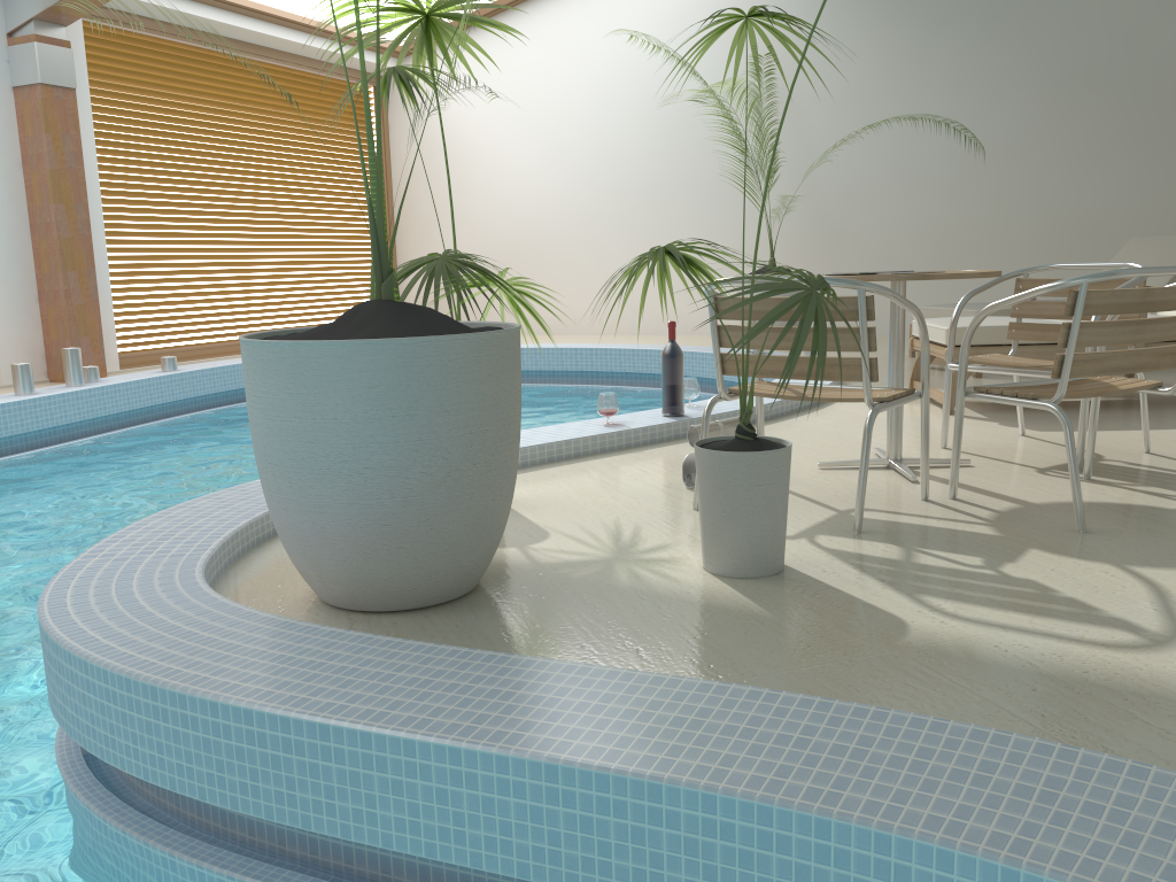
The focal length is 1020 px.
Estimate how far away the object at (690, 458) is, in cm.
364.6
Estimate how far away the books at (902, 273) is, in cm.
361.7
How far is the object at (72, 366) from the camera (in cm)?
677.7
